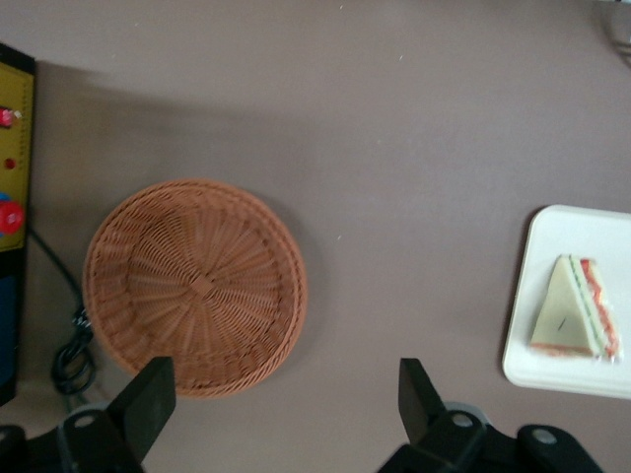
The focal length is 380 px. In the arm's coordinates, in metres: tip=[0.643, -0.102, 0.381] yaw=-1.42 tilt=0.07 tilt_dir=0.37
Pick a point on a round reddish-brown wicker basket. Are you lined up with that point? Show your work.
Round reddish-brown wicker basket: pixel (195, 280)
Spot straight below the gripper: (312, 251)
Offset right in the image ≈ -0.162 m
Offset up in the image ≈ -0.038 m
Image right, in the arm's axes = (cos(yaw), sin(yaw)) = (cos(-1.42), sin(-1.42)) = (0.150, -0.989)
Image up, in the arm's axes = (-sin(yaw), cos(yaw)) = (0.989, 0.150)
Move = offset right · image right + offset up · image up = -0.162 · (0.150, -0.989) + (-0.038) · (0.989, 0.150) = (-0.062, 0.155) m
New position = tip + move = (0.643, -0.102) + (-0.062, 0.155) = (0.581, 0.053) m
Distance to move = √((-0.062)² + 0.155²) = 0.167 m
Lined up (within 0.02 m)? 0.167 ≥ 0.02, so no
